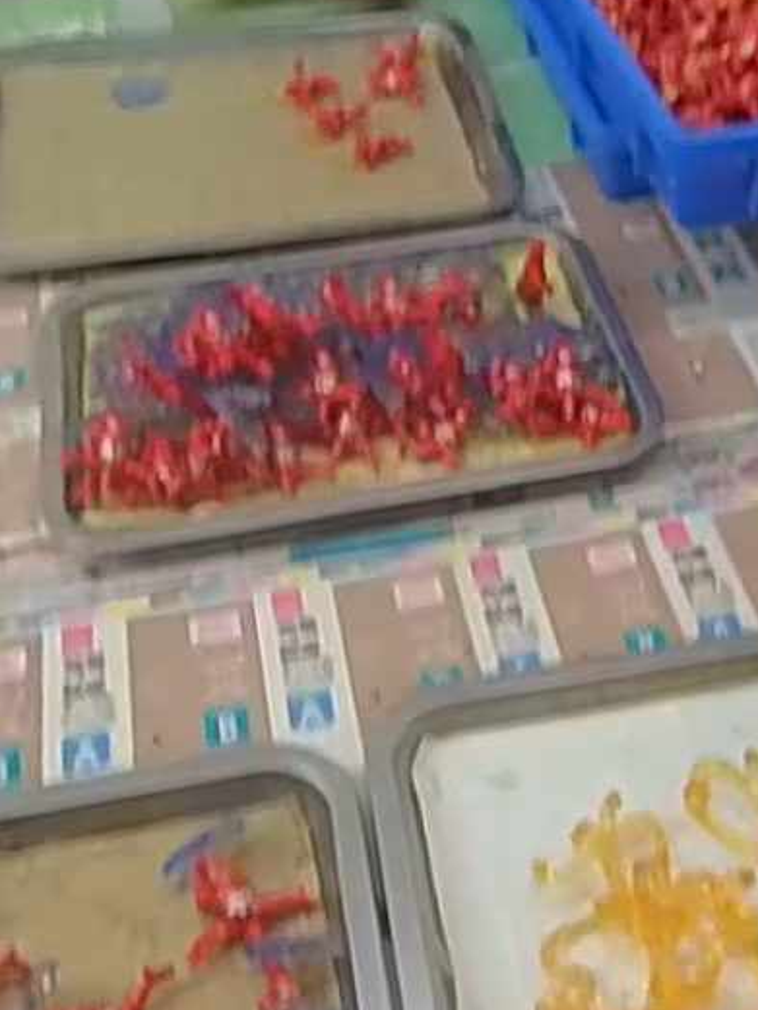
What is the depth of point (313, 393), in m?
0.701
